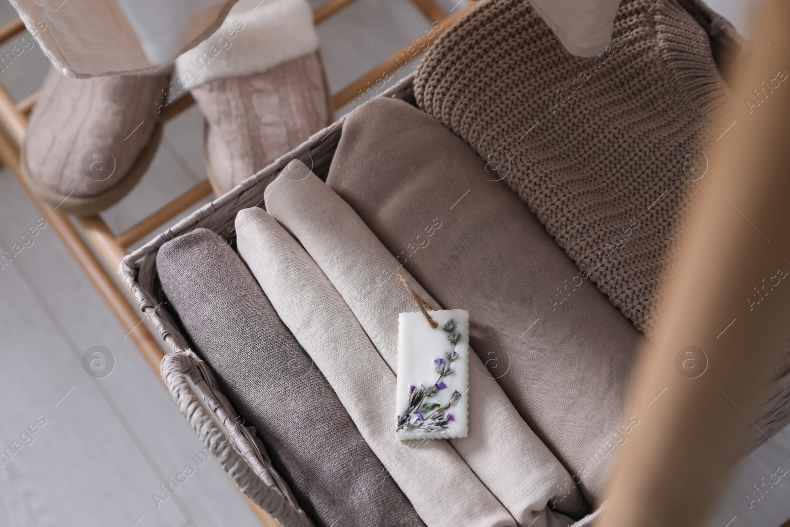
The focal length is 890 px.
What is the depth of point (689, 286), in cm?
24.4
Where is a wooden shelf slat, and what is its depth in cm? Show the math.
Location: (164, 214)
Edge pixels: (116, 243), (210, 184)
Span in pixels = √((210 − 116)² + (243 − 184)²) = 111 px
True span ≈ 9.1 cm
Depth = focal length × true span / span in pixels = 890 × 9.1 / 111 = 73.0 cm
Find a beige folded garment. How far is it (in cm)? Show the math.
Location: (494, 279)
Edge pixels: (362, 108), (621, 443)
Span in pixels = √((621 − 362)² + (443 − 108)²) = 423 px
True span ≈ 26.3 cm
Depth = focal length × true span / span in pixels = 890 × 26.3 / 423 = 55.3 cm
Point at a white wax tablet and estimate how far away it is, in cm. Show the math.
Location: (432, 375)
Edge pixels: (429, 438), (438, 310)
Span in pixels = √((438 − 429)² + (438 − 310)²) = 128 px
True span ≈ 7.5 cm
Depth = focal length × true span / span in pixels = 890 × 7.5 / 128 = 52.1 cm
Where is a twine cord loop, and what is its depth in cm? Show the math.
Location: (417, 300)
Edge pixels: (397, 270), (437, 327)
Span in pixels = √((437 − 397)² + (327 − 270)²) = 70 px
True span ≈ 4.2 cm
Depth = focal length × true span / span in pixels = 890 × 4.2 / 70 = 53.4 cm
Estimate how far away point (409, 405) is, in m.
0.51
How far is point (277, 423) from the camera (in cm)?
52.5
